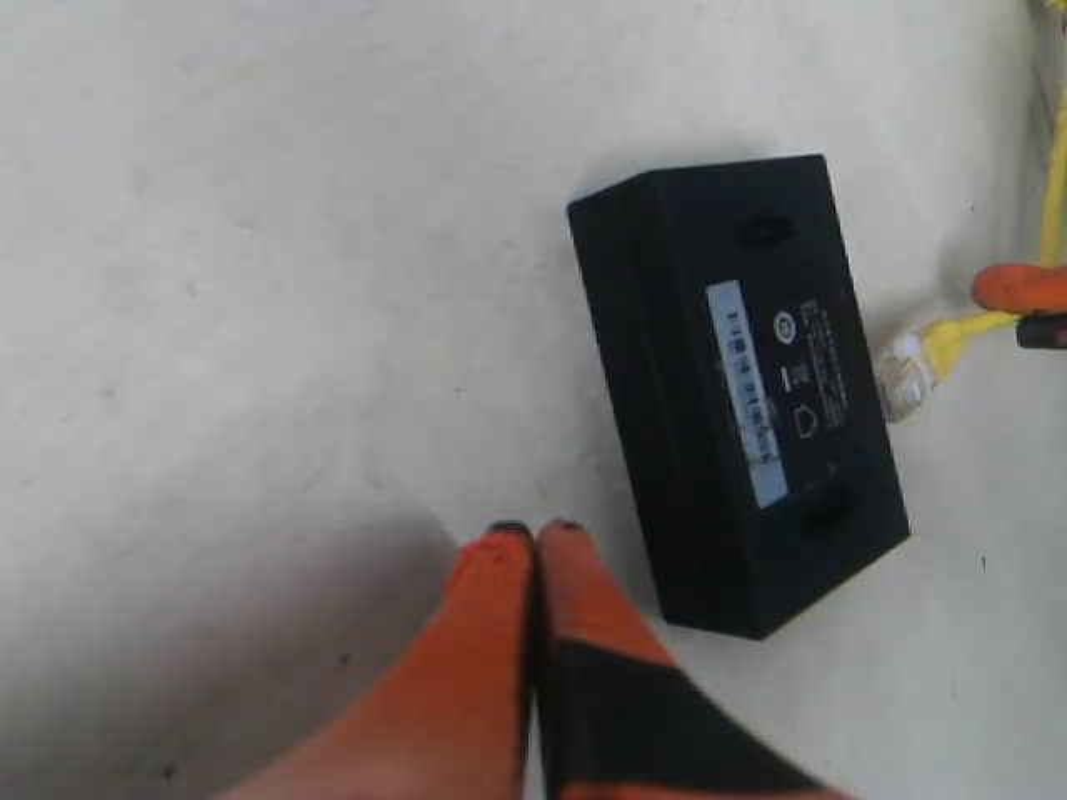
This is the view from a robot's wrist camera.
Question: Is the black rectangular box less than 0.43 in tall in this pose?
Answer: nope

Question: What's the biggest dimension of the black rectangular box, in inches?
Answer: It's about 3.1 in long.

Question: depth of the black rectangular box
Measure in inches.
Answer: Looks like 5.6 in.

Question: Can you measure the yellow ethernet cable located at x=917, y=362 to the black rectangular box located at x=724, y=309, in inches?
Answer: Best guess: 3.5 in.

